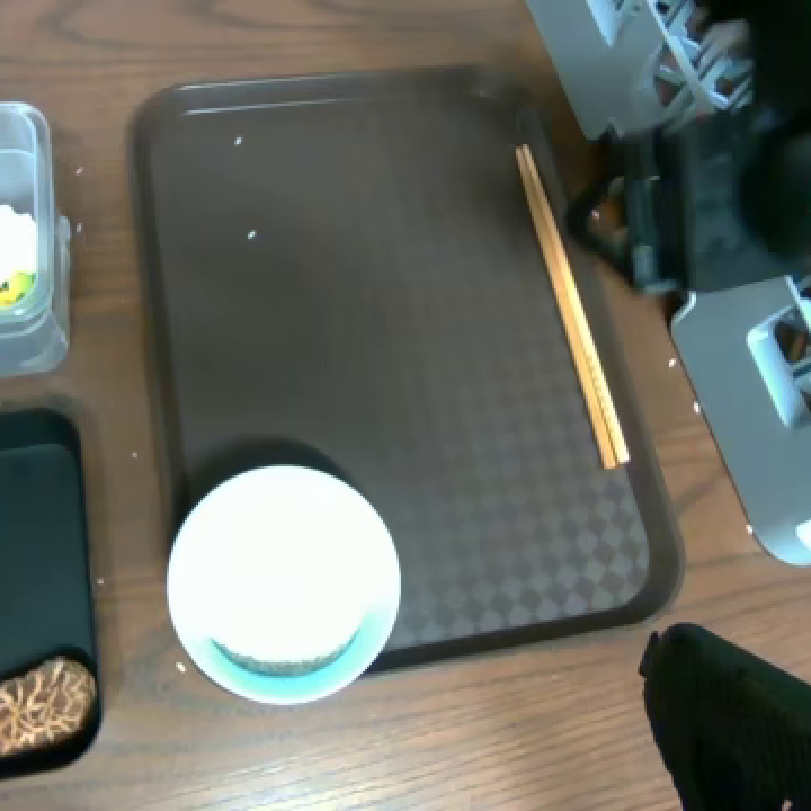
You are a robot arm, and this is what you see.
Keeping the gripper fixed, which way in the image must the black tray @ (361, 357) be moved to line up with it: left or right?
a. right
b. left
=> b
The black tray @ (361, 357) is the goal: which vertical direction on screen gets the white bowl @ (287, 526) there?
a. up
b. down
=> a
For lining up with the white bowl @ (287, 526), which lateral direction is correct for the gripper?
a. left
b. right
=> a
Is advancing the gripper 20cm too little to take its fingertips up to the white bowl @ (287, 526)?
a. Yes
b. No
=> a
